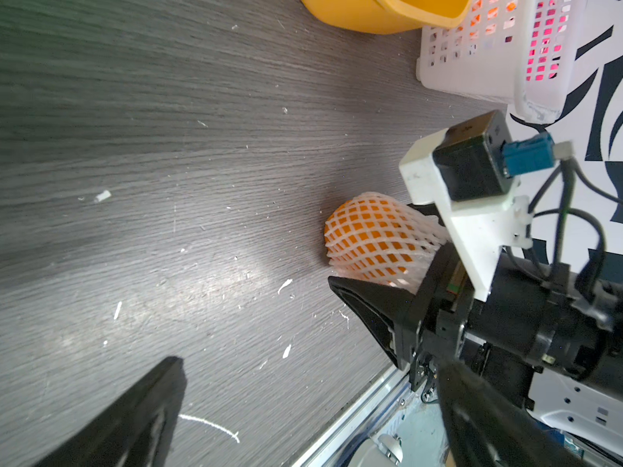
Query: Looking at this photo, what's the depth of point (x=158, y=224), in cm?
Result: Around 13.9 centimeters.
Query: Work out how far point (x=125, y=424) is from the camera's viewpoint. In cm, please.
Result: Around 6.7 centimeters.
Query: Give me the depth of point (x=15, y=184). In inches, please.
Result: Around 4.0 inches.
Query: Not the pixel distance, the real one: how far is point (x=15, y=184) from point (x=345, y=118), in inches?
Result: Around 8.2 inches.
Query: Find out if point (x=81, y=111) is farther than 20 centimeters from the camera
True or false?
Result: False.
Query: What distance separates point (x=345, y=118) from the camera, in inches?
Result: Around 8.8 inches.
